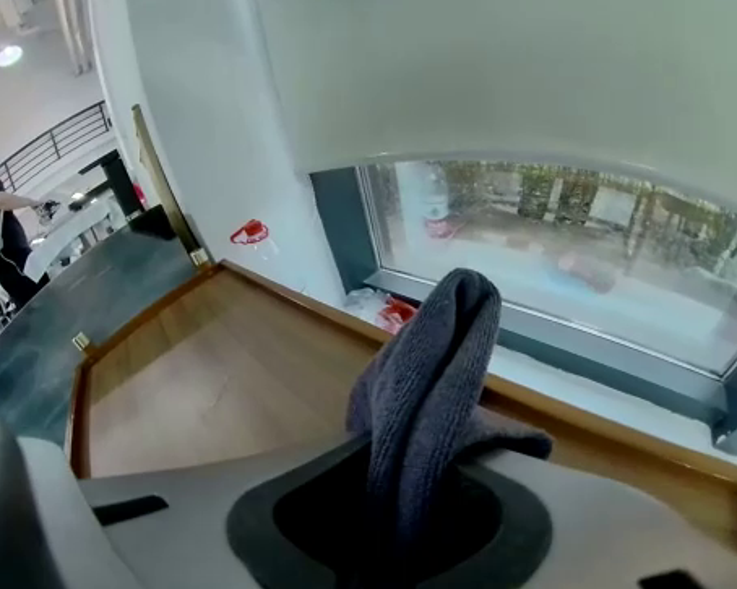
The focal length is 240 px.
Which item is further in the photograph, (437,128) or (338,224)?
(338,224)

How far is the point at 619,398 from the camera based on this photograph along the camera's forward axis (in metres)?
0.287

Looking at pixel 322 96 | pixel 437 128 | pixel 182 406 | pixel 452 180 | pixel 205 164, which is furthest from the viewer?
pixel 452 180

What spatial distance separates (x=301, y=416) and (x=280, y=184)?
46.8 centimetres

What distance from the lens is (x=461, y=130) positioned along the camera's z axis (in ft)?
0.730

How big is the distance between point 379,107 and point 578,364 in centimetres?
53.8

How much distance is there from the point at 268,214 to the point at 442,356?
49.7 cm

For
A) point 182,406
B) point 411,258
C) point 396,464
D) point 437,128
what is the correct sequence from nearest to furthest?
point 396,464 → point 182,406 → point 437,128 → point 411,258

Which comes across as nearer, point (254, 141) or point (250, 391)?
point (250, 391)

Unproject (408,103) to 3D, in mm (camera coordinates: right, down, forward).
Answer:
(40, -224, 245)

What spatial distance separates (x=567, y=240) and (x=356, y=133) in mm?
455

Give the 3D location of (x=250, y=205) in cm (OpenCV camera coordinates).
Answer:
(-23.0, -17.4, 45.1)

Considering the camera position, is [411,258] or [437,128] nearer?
[437,128]

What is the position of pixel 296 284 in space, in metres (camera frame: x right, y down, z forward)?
(-0.169, -0.024, 0.568)

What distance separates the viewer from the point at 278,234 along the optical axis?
50.8 centimetres

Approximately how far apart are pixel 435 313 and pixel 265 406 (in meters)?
0.150

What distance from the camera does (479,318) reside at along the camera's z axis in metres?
0.090

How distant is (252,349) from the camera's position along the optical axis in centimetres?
22.3

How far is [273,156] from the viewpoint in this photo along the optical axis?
17.71 inches

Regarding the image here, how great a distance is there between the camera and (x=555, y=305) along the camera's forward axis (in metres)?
0.447

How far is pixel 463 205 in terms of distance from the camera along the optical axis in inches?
21.62

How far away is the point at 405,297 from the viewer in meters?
0.608

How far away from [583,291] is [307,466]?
0.608 metres
